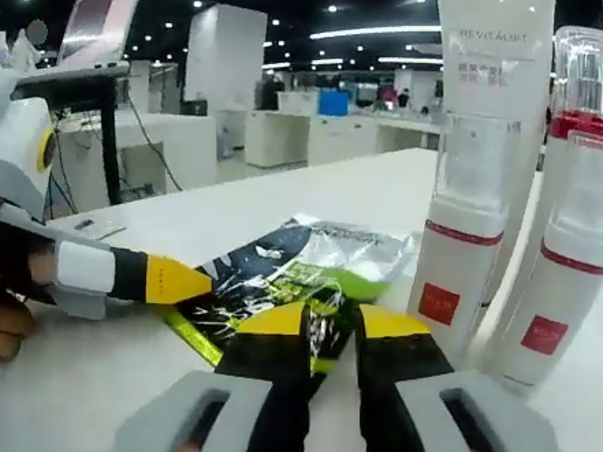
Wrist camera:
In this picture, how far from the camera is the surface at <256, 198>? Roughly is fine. ~0.33 m
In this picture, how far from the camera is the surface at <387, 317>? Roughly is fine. ~0.10 m
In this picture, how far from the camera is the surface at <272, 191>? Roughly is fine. ~0.34 m
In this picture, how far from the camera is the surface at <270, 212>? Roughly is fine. ~0.29 m
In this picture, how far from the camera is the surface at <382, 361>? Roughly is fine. ~0.08 m
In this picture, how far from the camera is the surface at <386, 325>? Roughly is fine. ~0.10 m
